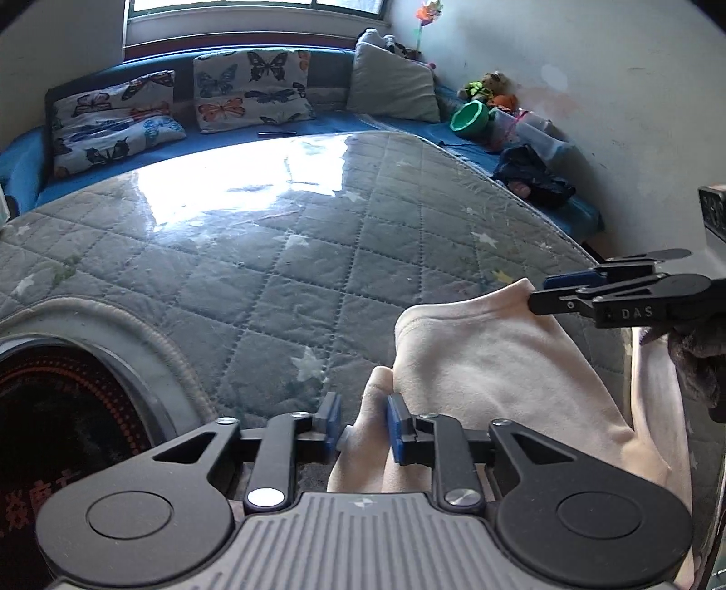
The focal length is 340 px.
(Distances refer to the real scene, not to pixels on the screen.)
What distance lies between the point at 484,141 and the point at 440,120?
0.386 metres

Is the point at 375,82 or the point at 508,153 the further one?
the point at 375,82

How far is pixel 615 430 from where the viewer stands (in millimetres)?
172

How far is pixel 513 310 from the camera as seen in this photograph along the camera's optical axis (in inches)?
9.41

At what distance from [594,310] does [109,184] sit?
1.519ft

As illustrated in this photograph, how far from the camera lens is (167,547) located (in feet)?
0.134

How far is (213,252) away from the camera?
234 millimetres

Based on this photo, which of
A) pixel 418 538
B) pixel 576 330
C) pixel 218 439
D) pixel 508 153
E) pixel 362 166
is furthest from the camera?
pixel 508 153

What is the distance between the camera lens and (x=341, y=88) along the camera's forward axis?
1622 mm

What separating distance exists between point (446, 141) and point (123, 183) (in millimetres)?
1633

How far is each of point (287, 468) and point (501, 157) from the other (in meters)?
1.592

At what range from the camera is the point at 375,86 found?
162.6 centimetres

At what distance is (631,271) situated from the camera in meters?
0.206

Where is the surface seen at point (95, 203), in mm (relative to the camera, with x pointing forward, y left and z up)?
(251, 277, 119)

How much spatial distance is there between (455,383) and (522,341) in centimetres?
8.1

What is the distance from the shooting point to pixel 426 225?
0.314 meters

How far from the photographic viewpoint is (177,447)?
0.250 feet

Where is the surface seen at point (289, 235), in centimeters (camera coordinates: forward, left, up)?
(26.3, 6.0, 6.7)

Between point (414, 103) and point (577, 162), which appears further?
point (414, 103)

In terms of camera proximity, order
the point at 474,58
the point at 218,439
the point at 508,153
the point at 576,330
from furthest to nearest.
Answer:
1. the point at 474,58
2. the point at 508,153
3. the point at 576,330
4. the point at 218,439

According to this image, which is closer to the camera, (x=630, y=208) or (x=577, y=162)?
(x=630, y=208)

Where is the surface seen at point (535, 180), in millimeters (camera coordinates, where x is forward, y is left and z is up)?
(1245, -745, 601)

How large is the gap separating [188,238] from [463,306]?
0.711 feet
